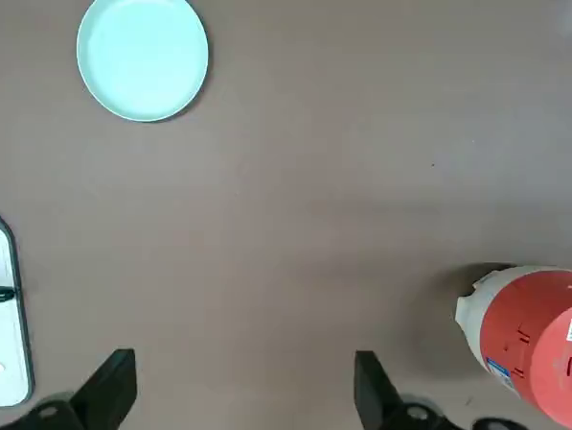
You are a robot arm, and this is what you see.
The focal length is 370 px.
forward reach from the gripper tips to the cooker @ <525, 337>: 27 cm.
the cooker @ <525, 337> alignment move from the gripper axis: 31 cm to the right, 10 cm down.
